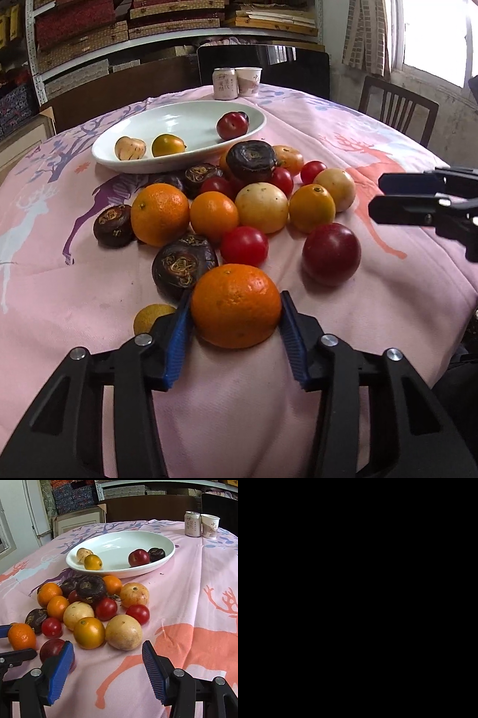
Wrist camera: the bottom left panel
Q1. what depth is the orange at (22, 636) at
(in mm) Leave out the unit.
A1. 164

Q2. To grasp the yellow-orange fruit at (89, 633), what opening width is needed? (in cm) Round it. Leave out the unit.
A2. 4

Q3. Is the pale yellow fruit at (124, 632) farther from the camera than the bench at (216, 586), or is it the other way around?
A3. bench

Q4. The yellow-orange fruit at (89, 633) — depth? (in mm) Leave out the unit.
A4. 158

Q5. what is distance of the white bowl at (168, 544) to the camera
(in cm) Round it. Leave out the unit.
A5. 31

